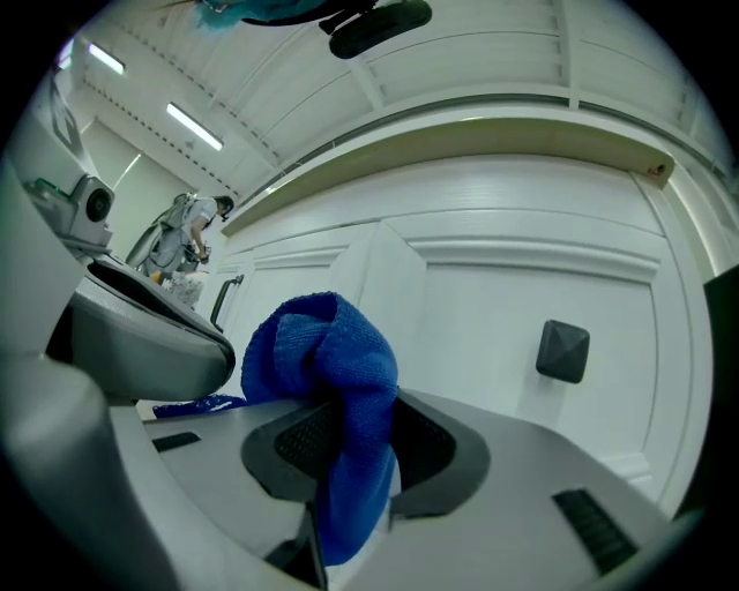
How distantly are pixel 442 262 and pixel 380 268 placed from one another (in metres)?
0.05

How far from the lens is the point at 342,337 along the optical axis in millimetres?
80

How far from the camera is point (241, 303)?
0.27 metres

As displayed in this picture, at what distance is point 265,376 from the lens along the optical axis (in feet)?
0.30

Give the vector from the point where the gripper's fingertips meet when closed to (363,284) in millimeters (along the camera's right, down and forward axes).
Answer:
(1, -68, 43)

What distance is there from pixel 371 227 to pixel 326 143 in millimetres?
2745

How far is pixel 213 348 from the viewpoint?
0.06 meters

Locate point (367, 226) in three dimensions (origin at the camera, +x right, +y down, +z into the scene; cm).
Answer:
(-0.3, -7.8, 17.3)

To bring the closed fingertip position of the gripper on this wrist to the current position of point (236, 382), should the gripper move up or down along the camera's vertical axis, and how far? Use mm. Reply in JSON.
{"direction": "down", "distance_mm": 66}

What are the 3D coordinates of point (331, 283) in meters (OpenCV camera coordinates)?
(-0.038, -0.018, 0.170)

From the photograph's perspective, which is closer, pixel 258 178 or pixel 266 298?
pixel 266 298

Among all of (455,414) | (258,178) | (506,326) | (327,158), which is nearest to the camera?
(455,414)

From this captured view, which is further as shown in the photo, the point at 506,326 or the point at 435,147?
the point at 435,147

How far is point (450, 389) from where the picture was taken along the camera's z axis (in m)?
0.10

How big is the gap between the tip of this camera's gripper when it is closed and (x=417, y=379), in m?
0.04

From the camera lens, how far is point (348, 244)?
0.581 ft

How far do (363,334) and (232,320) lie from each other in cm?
30.5

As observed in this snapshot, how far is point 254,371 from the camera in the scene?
3.65 inches

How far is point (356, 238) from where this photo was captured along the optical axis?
175 mm

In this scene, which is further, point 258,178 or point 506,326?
point 258,178

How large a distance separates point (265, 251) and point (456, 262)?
1.008 feet

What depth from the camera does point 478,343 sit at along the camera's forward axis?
3.94 inches

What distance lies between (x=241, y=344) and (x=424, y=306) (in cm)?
26.3

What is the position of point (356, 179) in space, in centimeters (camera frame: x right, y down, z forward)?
(-2.1, -17.9, 22.4)

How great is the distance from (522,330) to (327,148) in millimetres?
2923

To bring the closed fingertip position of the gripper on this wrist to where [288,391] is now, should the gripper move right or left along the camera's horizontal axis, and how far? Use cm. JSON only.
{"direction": "left", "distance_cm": 3.7}

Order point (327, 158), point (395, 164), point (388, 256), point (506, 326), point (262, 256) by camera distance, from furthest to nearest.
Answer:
point (262, 256), point (327, 158), point (395, 164), point (388, 256), point (506, 326)
